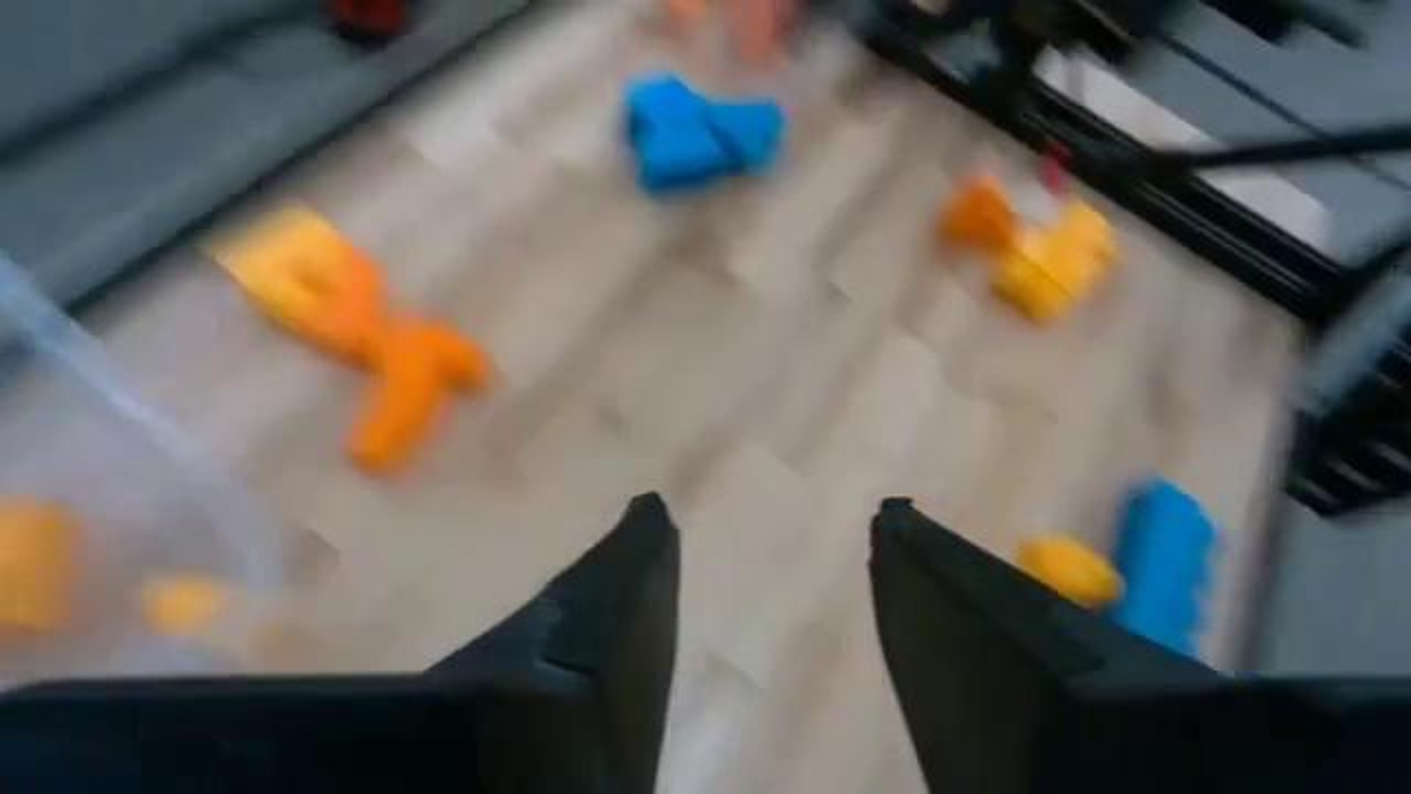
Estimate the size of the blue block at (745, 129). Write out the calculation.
Actual size ≈ 5.8 cm
Edges: (744, 103), (748, 171)
Size in pixels = √((748 − 744)² + (171 − 103)²) = 68 px
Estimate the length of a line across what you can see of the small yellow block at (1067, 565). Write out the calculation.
Actual size ≈ 6.7 cm
Edges: (1026, 540), (1116, 596)
Size in pixels = √((1116 − 1026)² + (596 − 540)²) = 106 px
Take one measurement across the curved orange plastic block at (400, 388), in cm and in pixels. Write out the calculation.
Actual size ≈ 8.6 cm
Edges: (348, 440), (455, 336)
Size in pixels = √((455 − 348)² + (440 − 336)²) = 149 px
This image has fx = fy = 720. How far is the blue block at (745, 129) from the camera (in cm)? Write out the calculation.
Distance = focal length × actual size / size in pixels = 720 × 5.8 / 68 = 61.4 cm
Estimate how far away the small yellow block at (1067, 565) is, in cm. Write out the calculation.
Distance = focal length × actual size / size in pixels = 720 × 6.7 / 106 = 45.5 cm
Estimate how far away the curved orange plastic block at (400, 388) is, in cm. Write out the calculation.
Distance = focal length × actual size / size in pixels = 720 × 8.6 / 149 = 41.6 cm
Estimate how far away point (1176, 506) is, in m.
0.497
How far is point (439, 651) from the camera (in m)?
0.390
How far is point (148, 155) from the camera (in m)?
1.426
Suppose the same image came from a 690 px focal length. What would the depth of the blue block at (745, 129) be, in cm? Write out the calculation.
Distance = focal length × actual size / size in pixels = 690 × 5.8 / 68 = 58.9 cm
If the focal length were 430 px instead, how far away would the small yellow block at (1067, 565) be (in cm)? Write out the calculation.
Distance = focal length × actual size / size in pixels = 430 × 6.7 / 106 = 27.2 cm
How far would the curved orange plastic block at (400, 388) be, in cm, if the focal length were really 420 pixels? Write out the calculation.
Distance = focal length × actual size / size in pixels = 420 × 8.6 / 149 = 24.2 cm
